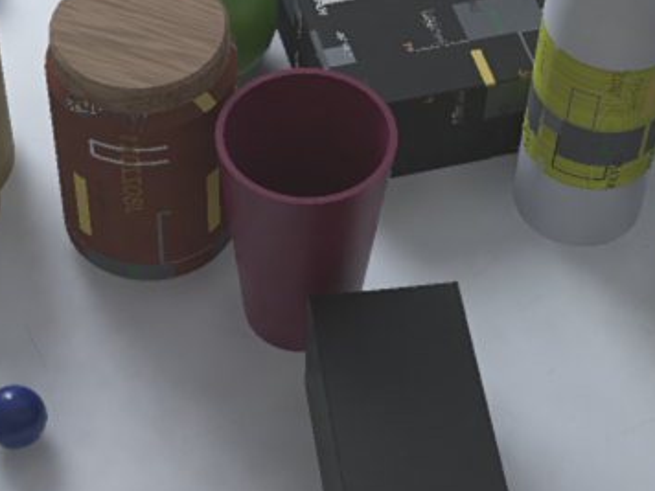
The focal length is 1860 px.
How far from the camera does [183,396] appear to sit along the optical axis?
2.611ft

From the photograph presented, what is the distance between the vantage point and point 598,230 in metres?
0.846

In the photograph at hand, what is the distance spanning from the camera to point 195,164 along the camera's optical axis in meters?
0.776

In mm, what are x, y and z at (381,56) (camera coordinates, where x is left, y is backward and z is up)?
(-25, -851, 86)

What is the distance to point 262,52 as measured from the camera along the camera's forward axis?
34.93 inches

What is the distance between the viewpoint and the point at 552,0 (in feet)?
2.506

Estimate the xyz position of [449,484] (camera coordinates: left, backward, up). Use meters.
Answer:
(-0.046, -0.698, -0.090)

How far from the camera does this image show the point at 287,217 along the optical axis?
725 mm

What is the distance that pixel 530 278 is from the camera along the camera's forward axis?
2.761 ft

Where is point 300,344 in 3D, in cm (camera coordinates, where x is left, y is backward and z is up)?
(1.2, -80.7, -4.3)

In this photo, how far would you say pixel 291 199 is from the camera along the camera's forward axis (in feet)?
2.352

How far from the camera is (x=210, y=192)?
0.798 m
